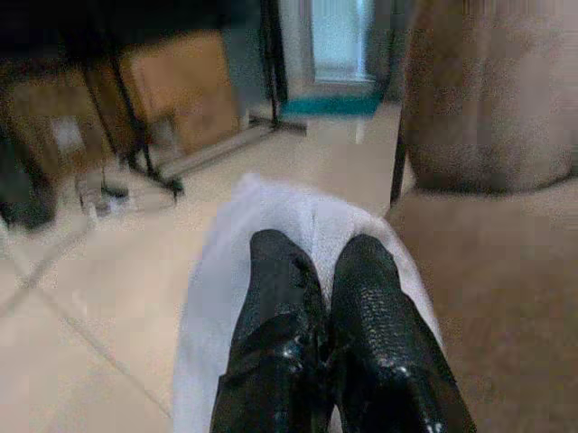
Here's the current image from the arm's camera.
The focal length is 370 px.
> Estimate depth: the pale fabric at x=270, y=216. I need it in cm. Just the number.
9.1
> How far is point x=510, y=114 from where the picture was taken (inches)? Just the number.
13.6
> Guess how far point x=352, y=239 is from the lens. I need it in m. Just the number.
0.081
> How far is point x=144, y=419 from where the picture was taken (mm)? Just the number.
632
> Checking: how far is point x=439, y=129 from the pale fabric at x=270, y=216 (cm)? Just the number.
32.9
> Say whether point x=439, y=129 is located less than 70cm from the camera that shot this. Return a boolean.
true
